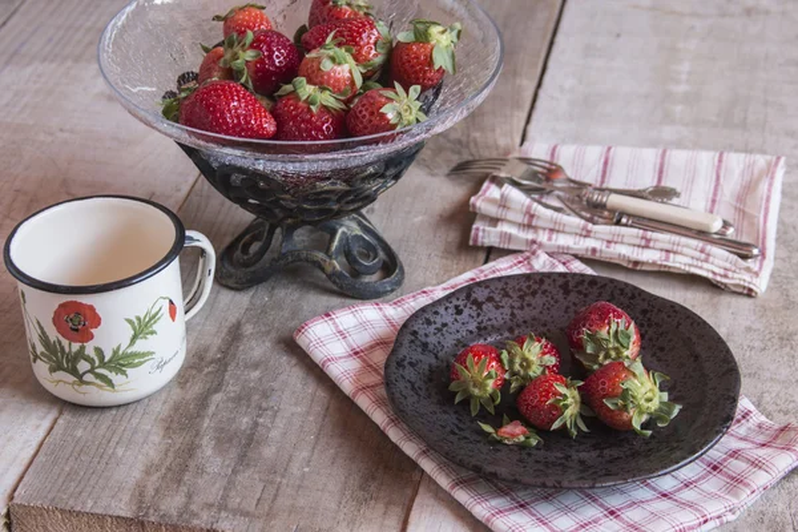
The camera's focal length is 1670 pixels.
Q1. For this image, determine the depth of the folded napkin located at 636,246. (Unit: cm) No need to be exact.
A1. 115 cm

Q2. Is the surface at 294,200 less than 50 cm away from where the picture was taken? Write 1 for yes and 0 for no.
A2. 0

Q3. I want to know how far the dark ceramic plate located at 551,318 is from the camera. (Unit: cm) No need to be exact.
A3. 106 cm

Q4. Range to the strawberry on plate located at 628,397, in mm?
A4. 948 mm

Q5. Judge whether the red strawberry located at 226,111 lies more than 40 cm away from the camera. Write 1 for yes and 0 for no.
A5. 1

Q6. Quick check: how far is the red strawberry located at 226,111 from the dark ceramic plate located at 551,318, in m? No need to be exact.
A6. 0.24 m

